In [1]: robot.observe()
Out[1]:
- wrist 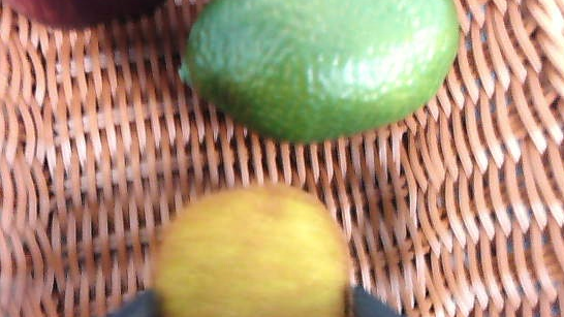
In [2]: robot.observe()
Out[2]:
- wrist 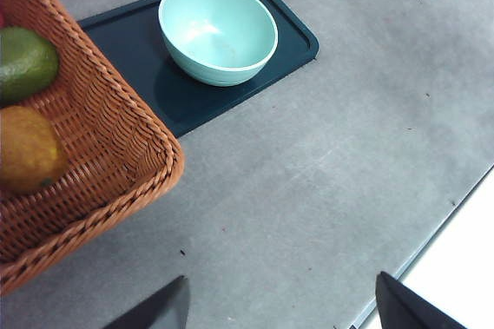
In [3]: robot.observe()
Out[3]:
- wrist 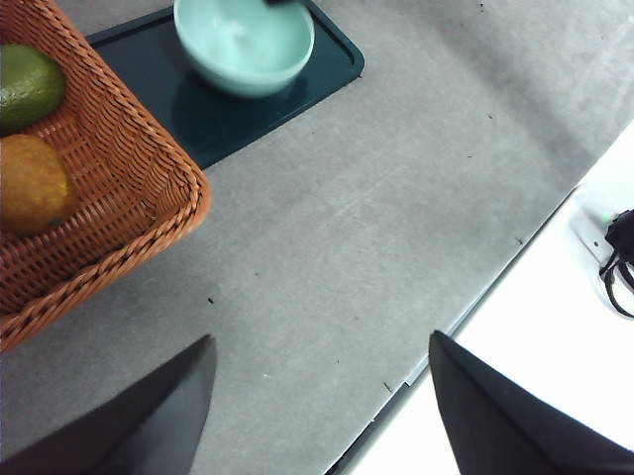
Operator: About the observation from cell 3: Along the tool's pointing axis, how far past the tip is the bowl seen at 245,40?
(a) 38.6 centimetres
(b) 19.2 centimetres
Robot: (a) 38.6 centimetres
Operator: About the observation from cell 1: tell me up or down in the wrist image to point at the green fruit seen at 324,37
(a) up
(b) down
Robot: (a) up
